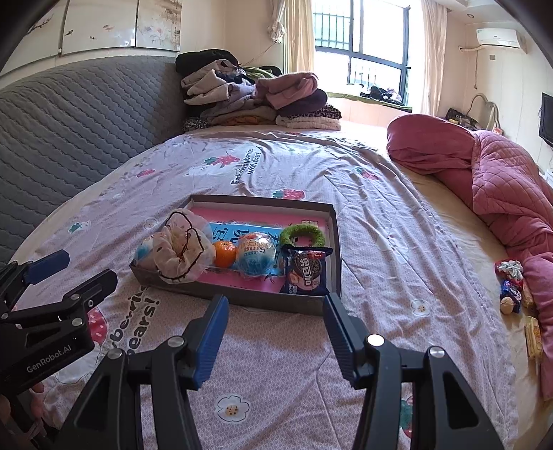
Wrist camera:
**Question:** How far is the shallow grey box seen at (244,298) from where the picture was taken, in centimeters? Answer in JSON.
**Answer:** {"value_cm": 25.1}

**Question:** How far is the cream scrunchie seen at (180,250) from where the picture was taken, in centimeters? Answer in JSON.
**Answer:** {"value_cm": 28.2}

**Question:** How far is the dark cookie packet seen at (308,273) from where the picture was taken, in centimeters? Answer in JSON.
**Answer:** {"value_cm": 26.0}

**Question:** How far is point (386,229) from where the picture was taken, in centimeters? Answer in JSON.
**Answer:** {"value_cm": 39.6}

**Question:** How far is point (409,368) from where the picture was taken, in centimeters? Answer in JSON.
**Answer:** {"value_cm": 5.6}

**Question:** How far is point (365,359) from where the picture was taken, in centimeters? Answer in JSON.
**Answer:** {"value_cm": 6.4}

